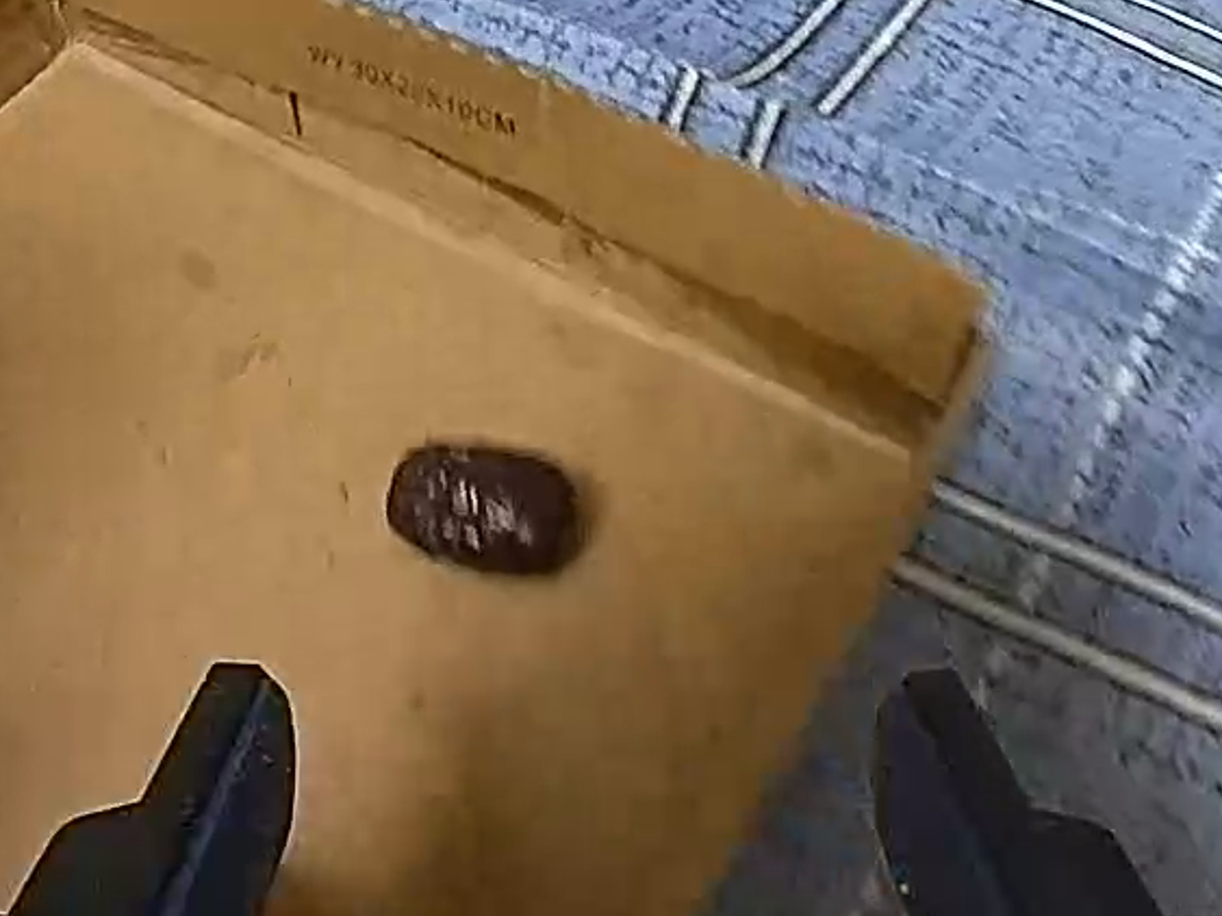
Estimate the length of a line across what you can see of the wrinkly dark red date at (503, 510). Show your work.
Physical size ≈ 2.7 cm
Edges: (389, 494), (581, 522)
Size in the image = √((581 - 389)² + (522 - 494)²) = 194 px
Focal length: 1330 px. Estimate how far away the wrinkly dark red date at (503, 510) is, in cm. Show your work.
Distance from the camera = focal length × physical size / size in the image = 1330 × 2.7 / 194 = 18.5 cm
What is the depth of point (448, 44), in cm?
20.2
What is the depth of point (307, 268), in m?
0.23
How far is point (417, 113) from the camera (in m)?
0.21
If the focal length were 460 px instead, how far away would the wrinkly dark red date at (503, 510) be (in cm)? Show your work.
Distance from the camera = focal length × physical size / size in the image = 460 × 2.7 / 194 = 6.4 cm
